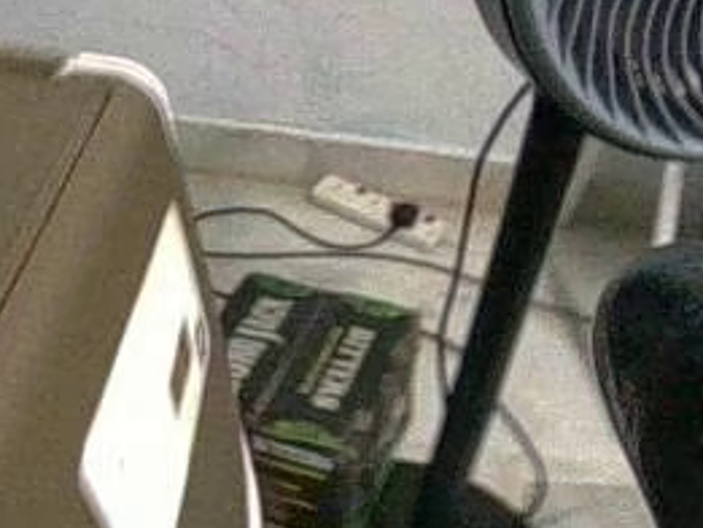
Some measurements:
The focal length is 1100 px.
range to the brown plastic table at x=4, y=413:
20 cm
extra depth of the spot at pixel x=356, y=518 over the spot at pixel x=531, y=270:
19 cm
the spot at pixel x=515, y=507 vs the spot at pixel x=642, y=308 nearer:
The spot at pixel x=642, y=308
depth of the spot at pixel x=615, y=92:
58 cm
